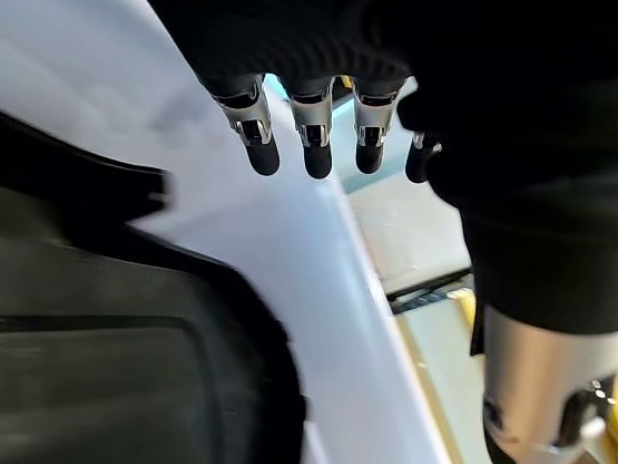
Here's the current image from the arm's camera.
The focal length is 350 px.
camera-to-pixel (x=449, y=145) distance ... 7.4 centimeters.
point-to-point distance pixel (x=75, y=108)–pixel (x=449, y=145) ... 21.5 centimeters.
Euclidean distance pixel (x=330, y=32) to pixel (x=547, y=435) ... 11.8 centimeters.
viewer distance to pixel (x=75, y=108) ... 20.9 centimeters.
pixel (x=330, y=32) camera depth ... 7.9 centimeters.
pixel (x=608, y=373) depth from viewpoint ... 7.7 centimeters.
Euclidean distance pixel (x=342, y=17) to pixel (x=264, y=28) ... 2.0 centimeters.
